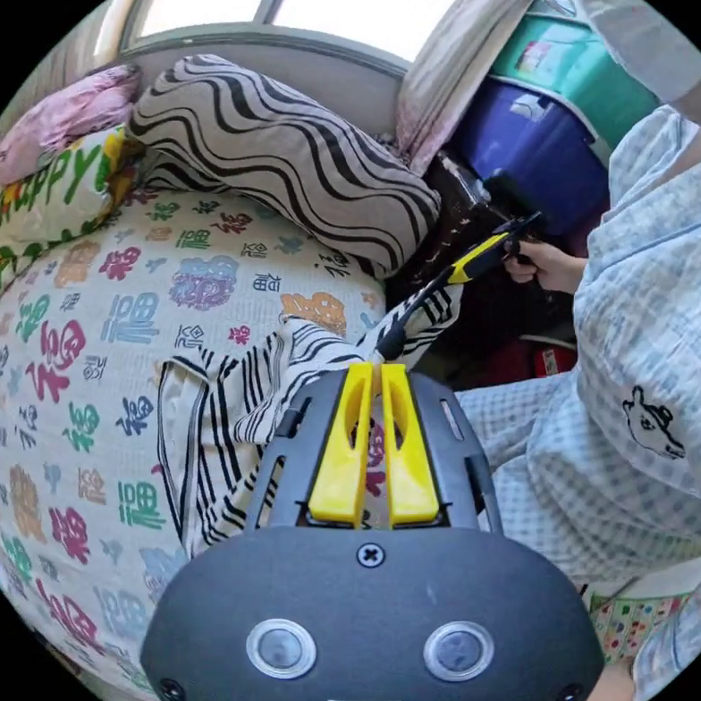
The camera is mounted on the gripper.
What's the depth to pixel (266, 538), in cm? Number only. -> 4.9
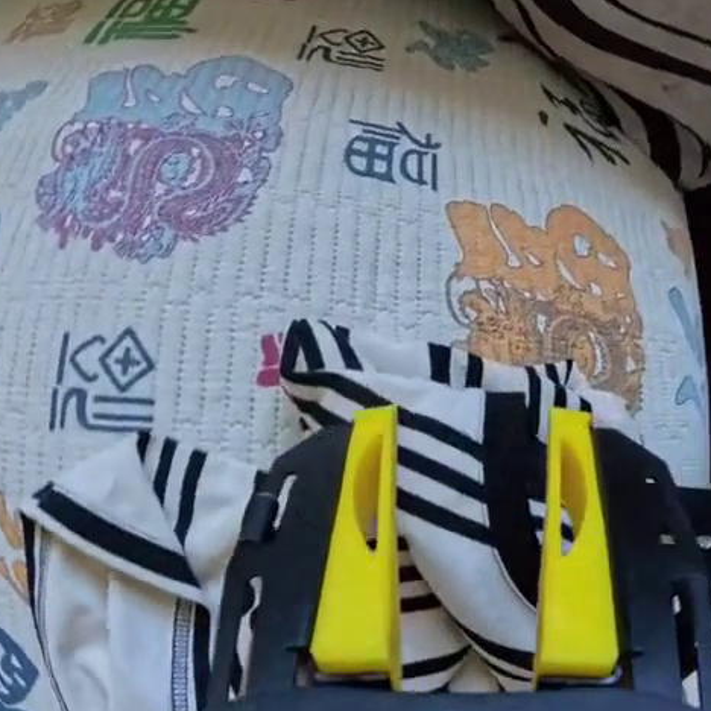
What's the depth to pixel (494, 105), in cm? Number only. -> 32.3
